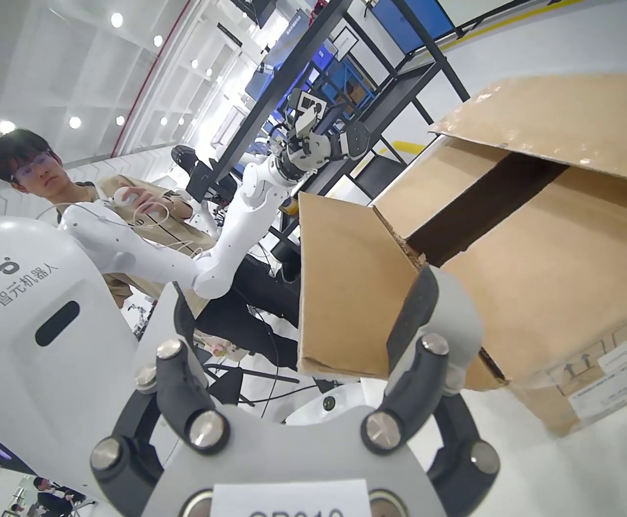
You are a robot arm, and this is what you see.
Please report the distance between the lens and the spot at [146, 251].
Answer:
around 20in
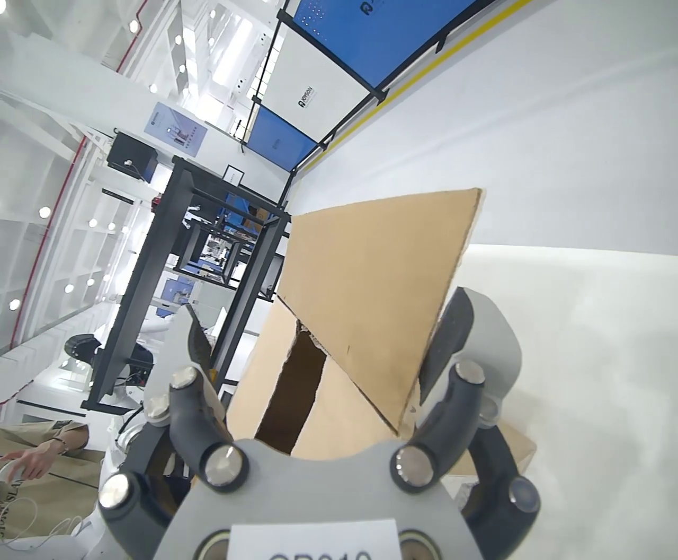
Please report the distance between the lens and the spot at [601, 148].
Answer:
around 28in
